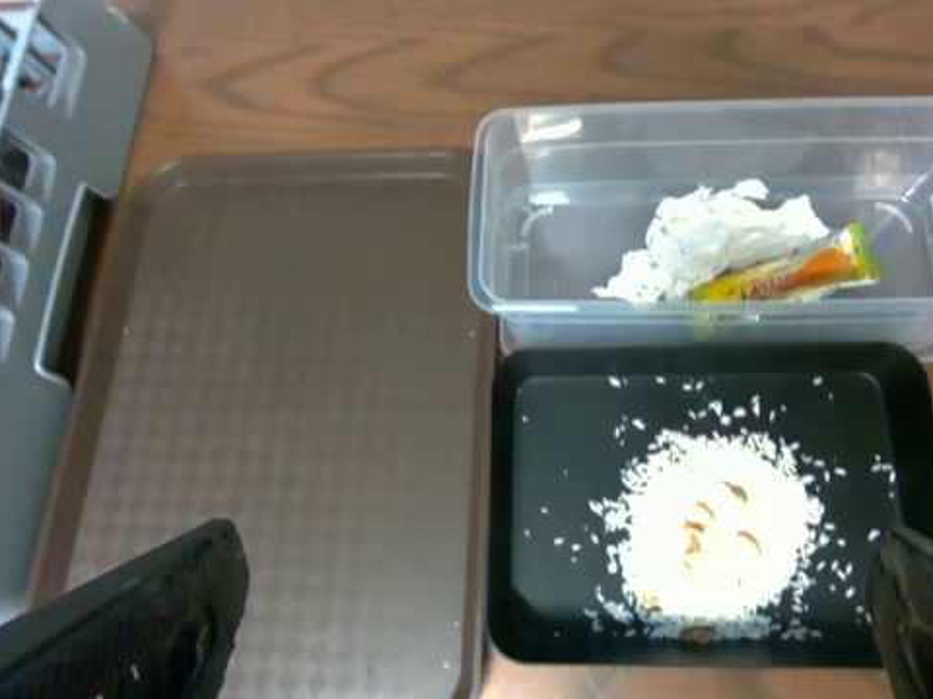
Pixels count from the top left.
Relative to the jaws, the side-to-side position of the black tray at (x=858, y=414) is 202 mm right.
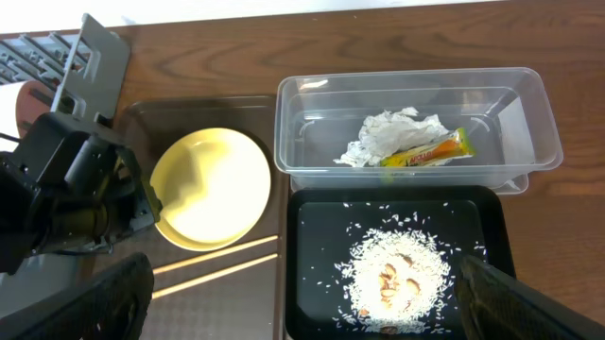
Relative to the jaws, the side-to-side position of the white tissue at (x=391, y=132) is 129 mm right.
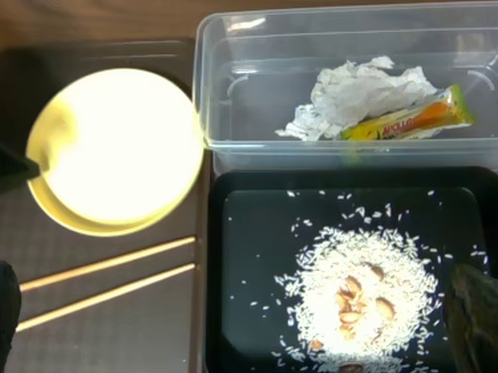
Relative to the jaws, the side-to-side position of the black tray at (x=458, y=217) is 220 mm right.
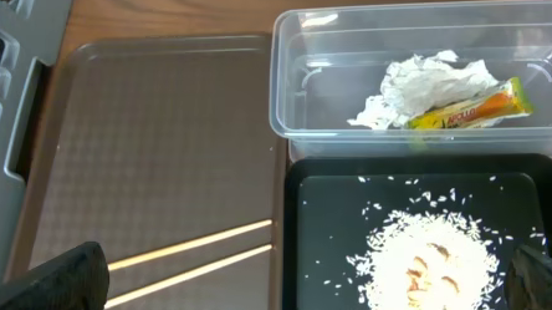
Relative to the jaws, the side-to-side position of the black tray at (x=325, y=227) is 23 mm right.
